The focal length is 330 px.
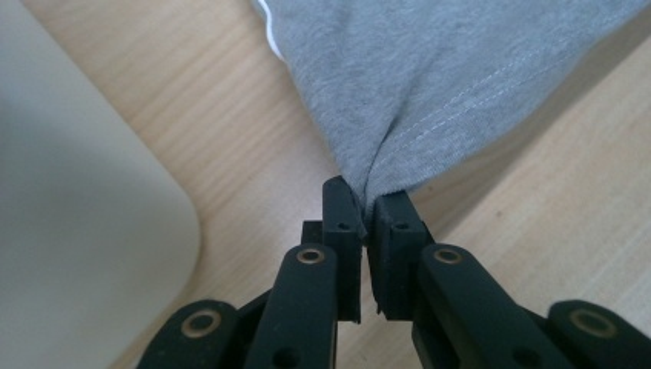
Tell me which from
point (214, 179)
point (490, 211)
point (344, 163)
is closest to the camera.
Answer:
point (344, 163)

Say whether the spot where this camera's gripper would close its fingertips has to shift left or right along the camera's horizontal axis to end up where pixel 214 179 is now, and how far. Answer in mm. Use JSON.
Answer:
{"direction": "left", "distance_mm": 63}

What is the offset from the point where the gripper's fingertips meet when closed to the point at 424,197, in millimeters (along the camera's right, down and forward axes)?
(31, -2, 25)

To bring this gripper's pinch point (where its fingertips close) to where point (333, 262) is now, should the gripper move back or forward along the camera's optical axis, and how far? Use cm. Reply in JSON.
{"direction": "back", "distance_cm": 4.3}

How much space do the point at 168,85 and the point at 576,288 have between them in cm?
20.6

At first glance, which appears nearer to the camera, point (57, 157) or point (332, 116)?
point (332, 116)

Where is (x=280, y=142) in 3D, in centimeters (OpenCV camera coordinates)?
(-2.2, -2.0, 15.7)

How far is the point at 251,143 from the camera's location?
0.160m

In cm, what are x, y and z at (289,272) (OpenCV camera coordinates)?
(-0.7, 1.8, 6.7)

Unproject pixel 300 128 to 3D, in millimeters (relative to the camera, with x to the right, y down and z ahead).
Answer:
(-12, -26, 158)

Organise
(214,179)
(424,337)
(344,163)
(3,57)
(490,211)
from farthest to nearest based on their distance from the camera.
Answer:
(3,57), (214,179), (490,211), (344,163), (424,337)

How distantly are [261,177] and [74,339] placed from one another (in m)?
0.109

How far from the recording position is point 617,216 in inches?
4.95

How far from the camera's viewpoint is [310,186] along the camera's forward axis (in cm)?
14.8

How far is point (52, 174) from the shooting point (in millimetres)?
170

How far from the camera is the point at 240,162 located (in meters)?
0.158

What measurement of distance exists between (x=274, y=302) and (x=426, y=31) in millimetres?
132

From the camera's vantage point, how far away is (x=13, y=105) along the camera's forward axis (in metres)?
0.190

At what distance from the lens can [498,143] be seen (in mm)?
141

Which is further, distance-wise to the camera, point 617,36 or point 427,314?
point 617,36

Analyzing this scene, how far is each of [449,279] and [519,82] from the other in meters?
0.091

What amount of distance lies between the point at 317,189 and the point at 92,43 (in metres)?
0.165

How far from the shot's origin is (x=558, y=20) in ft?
0.441

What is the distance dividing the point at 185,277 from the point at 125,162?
0.069 meters

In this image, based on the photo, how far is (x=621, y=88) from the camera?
139 millimetres

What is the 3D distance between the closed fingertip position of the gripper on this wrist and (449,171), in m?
0.052

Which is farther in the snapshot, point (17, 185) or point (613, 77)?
point (17, 185)
